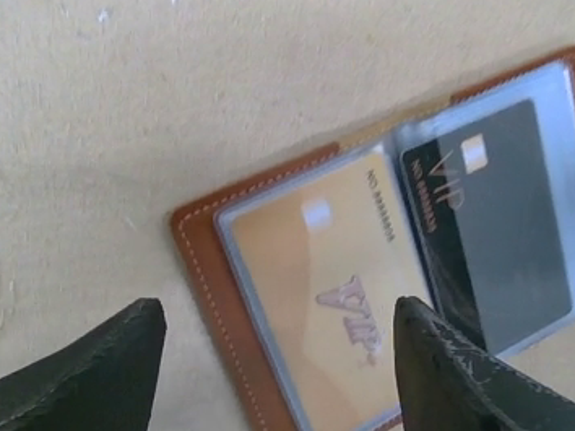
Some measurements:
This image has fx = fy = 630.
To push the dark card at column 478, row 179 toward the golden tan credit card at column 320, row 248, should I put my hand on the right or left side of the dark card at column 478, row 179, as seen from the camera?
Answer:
right
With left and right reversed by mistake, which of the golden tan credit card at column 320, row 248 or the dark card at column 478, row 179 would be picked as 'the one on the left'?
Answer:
the dark card
